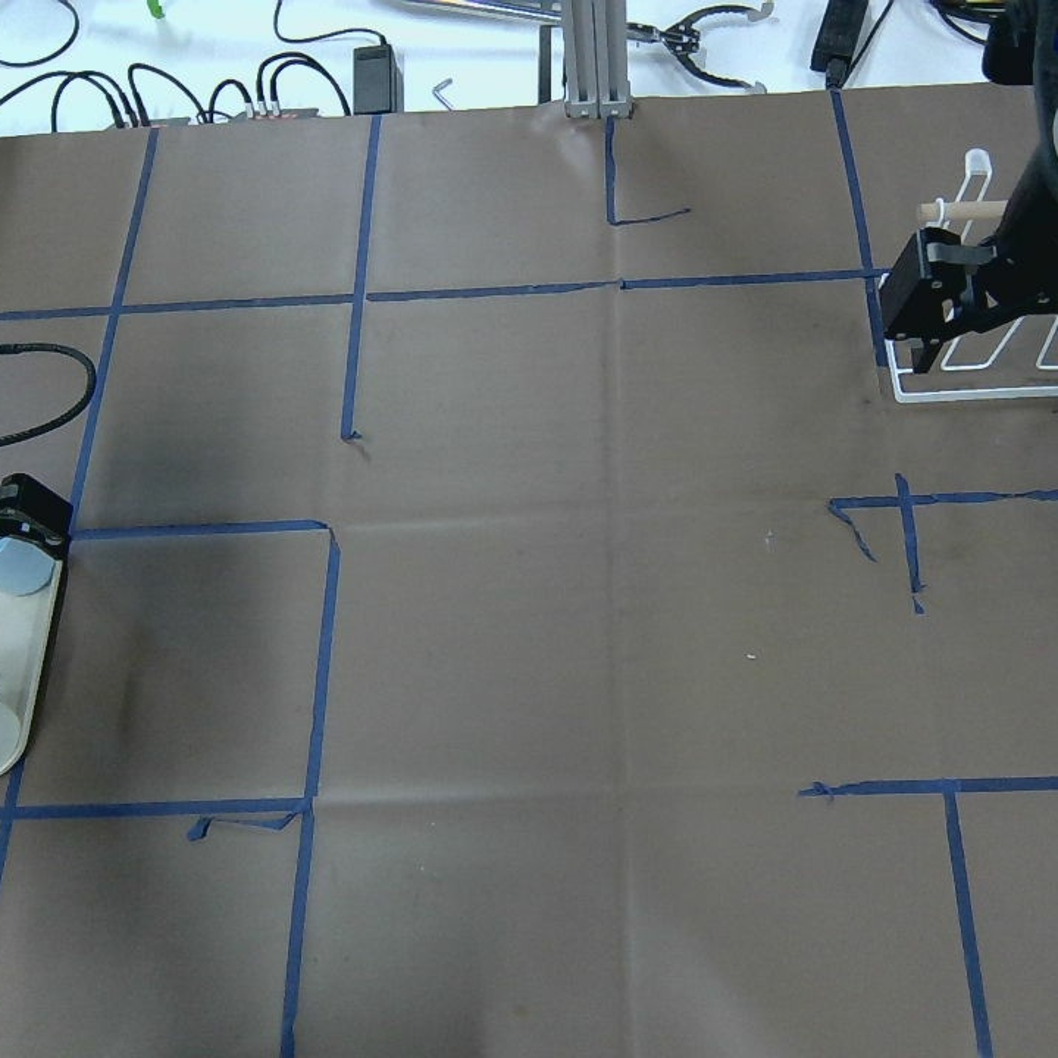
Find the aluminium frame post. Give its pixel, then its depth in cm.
(595, 80), 102.7 cm
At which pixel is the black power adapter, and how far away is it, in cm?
(376, 78), 120.8 cm
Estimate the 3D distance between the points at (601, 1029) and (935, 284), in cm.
55.0
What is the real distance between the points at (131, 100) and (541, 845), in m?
0.96
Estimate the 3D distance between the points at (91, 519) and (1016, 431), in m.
0.82
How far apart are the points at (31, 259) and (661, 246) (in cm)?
63.6
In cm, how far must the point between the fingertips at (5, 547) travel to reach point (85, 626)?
10.5
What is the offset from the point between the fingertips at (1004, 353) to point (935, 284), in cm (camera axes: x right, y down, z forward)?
-6.8, -1.5, -9.3
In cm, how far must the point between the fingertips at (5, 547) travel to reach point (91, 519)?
11.8
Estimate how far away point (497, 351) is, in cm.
95.7
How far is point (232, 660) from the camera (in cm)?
85.3
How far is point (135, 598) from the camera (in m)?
0.88
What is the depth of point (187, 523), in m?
0.90
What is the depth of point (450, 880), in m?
0.77
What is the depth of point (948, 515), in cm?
86.5
